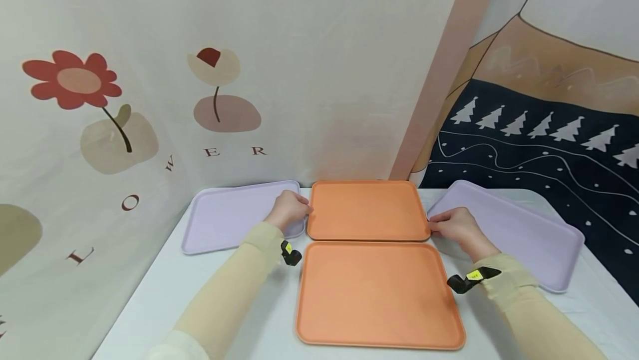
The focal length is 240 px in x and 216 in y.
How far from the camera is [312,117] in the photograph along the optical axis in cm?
54.0

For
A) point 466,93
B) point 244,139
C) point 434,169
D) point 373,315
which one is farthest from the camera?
point 434,169

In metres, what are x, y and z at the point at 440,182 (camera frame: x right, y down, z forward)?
(0.340, 0.011, 0.716)

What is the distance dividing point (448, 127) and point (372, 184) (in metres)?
0.256

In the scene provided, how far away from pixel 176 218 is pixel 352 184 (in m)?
0.492

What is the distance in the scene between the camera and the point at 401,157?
63.0 centimetres

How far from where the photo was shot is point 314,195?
2.224 feet

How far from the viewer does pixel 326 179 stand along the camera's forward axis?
2.306 ft

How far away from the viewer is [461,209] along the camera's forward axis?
0.508 metres

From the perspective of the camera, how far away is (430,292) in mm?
467

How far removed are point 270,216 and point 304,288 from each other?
17.9cm

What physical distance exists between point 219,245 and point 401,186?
542mm

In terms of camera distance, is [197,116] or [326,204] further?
[326,204]

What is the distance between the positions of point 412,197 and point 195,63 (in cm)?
60.3

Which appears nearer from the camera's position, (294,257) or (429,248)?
(294,257)

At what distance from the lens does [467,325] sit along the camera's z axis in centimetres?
42.3

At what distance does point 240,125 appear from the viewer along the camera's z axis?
21.94 inches

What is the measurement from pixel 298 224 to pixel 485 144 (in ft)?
1.729

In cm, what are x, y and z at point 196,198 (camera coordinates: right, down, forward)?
(-37.9, 6.0, 67.5)

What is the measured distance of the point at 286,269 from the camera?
527 mm

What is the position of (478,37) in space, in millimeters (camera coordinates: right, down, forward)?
(269, -283, 423)

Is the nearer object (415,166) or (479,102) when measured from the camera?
(479,102)

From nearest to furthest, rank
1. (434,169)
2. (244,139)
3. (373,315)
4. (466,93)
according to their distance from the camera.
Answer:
1. (373,315)
2. (466,93)
3. (244,139)
4. (434,169)
